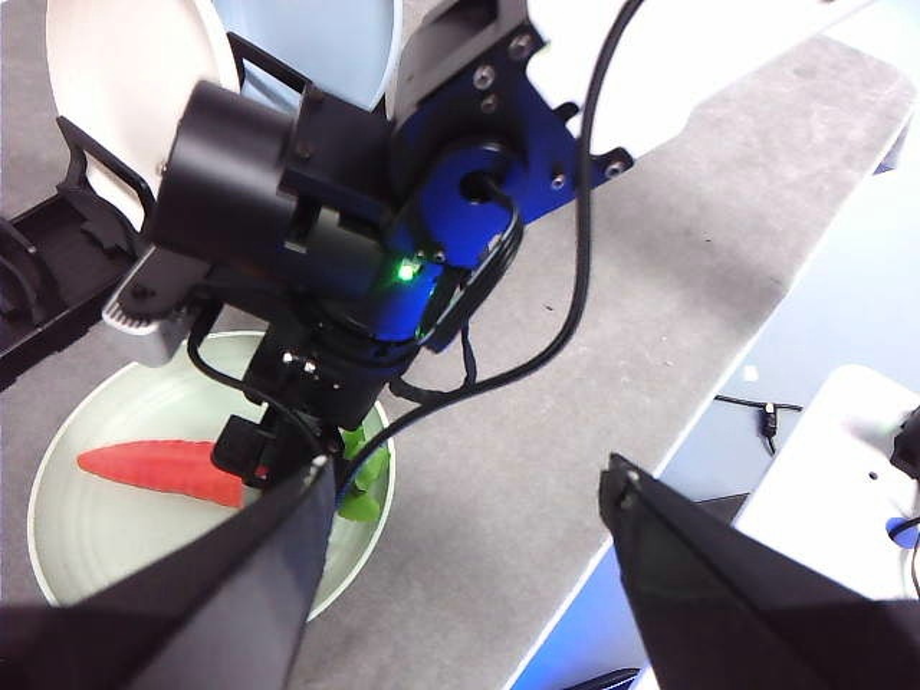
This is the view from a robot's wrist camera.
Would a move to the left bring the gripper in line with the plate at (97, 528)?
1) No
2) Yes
2) Yes
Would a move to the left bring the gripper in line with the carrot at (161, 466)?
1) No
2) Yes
2) Yes
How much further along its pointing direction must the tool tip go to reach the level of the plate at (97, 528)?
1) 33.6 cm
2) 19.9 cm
2) 19.9 cm
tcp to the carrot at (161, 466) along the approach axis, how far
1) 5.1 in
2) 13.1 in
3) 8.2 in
3) 8.2 in
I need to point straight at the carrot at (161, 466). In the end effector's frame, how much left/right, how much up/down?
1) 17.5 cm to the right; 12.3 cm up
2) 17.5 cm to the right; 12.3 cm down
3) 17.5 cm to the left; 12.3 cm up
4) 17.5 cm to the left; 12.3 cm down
4) 17.5 cm to the left; 12.3 cm down
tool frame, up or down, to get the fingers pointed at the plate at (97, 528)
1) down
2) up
1) down
